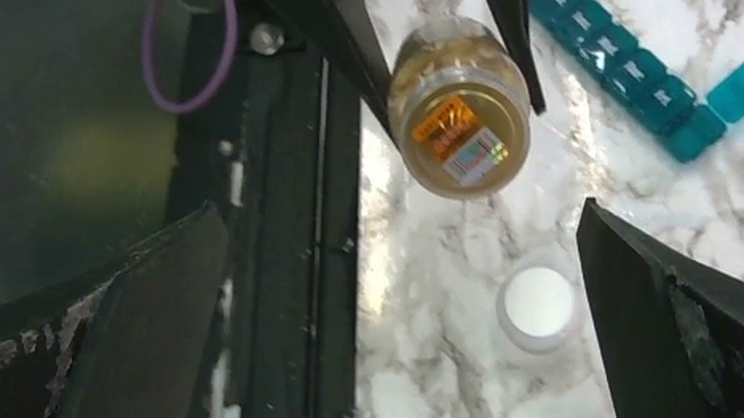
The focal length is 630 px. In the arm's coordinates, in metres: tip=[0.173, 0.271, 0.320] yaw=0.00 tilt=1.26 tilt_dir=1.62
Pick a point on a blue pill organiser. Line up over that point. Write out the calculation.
Blue pill organiser: at (664, 106)
Going straight down, the gripper lands at: (489, 338)
Offset right in the picture: about 0.132 m
Offset up in the picture: about 0.152 m
Picture right, in the arm's axes = (cos(yaw), sin(yaw)) = (cos(0.00), sin(0.00)) = (1.000, 0.000)
Picture up, in the arm's axes = (-sin(yaw), cos(yaw)) = (0.000, 1.000)
Move = offset right * picture right + offset up * picture up = 0.132 * (1.000, 0.000) + 0.152 * (0.000, 1.000) = (0.132, 0.152) m
New position = tip + move = (0.173, 0.271) + (0.132, 0.152) = (0.305, 0.423) m
Distance to move = sqrt(0.132^2 + 0.152^2) = 0.201 m
Already lined up (within 0.02 m)? 0.201 >= 0.02, so no
